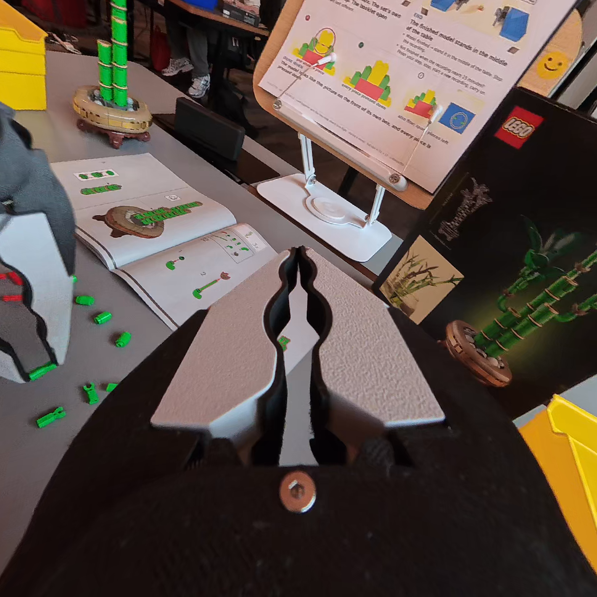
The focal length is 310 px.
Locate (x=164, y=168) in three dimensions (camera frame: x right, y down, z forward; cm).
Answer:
(-20.0, -20.1, 45.3)

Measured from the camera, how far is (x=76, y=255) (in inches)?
11.91

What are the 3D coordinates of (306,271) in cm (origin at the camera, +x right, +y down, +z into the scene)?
(0.4, -1.2, 12.1)

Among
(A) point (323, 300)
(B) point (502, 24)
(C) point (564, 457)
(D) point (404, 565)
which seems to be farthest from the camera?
(B) point (502, 24)

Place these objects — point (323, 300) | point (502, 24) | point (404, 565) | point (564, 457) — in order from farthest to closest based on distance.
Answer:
point (502, 24)
point (564, 457)
point (323, 300)
point (404, 565)

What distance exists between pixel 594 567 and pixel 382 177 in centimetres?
35.2

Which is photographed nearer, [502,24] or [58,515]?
[58,515]

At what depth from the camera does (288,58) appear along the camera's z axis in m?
0.39

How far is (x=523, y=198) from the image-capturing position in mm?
241

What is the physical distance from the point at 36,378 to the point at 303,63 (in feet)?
1.46

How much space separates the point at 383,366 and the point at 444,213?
0.27 metres

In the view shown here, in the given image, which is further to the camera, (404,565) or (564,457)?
(564,457)

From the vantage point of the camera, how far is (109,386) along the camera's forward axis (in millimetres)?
231

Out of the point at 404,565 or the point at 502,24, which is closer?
the point at 404,565

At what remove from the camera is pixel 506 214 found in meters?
0.25

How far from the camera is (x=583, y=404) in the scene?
425mm

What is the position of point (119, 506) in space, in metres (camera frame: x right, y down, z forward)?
(-0.028, 0.032, 0.052)

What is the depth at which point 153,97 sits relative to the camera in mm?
618

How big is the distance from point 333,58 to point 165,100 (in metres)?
0.44

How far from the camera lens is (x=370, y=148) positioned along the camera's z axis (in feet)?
1.21

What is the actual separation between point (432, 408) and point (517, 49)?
414mm

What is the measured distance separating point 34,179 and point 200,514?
0.20 m

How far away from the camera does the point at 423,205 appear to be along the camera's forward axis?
36.8cm
